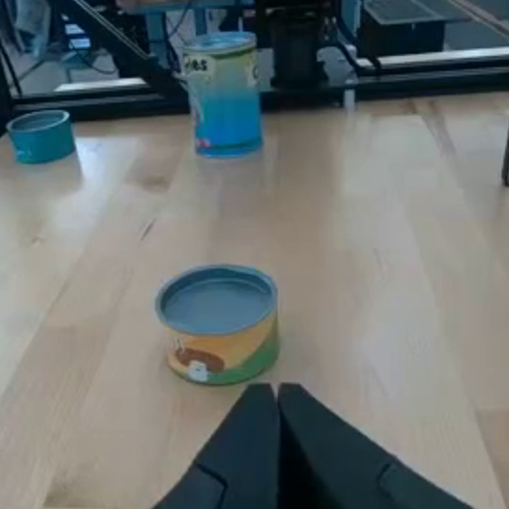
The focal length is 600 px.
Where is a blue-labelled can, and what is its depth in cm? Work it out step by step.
Pixel: (219, 62)
Edges: (218, 32), (225, 155)
Size in pixels = √((225 - 218)² + (155 - 32)²) = 123 px
Actual size ≈ 10.8 cm
Distance = focal length · actual size / size in pixels = 600 · 10.8 / 123 = 52.7 cm
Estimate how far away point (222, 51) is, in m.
0.518
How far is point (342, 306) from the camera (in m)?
0.355
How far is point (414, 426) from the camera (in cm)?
27.3
